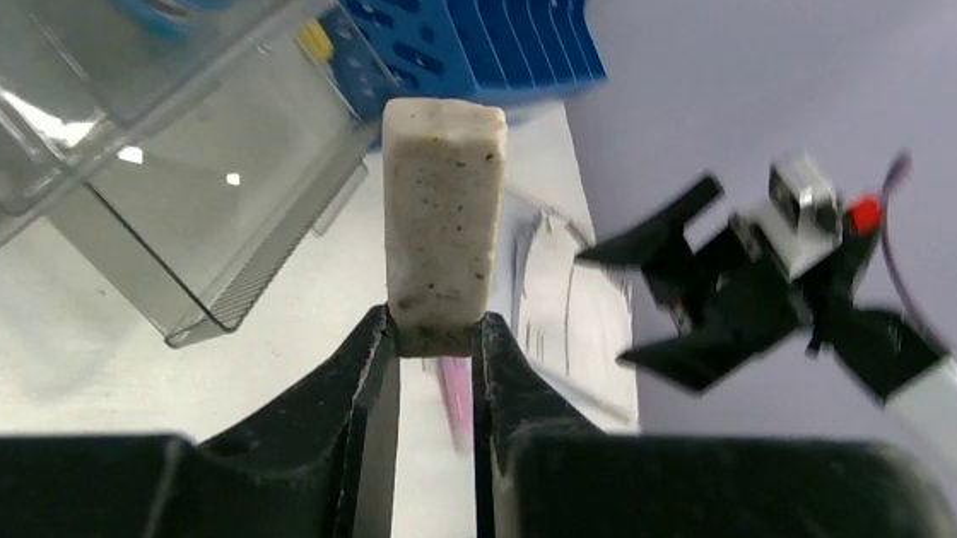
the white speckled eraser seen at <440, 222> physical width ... 2.1cm.
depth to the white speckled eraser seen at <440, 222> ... 12.0cm.
